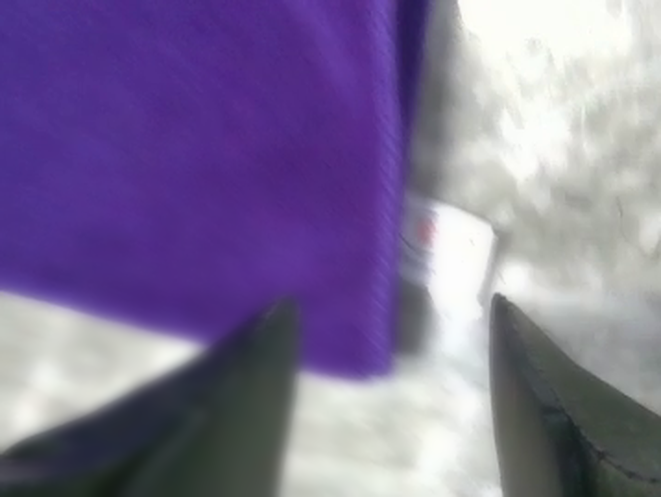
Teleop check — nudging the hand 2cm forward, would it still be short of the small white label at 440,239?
Yes
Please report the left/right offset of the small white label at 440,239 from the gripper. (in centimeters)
Estimate: 1.1cm right.
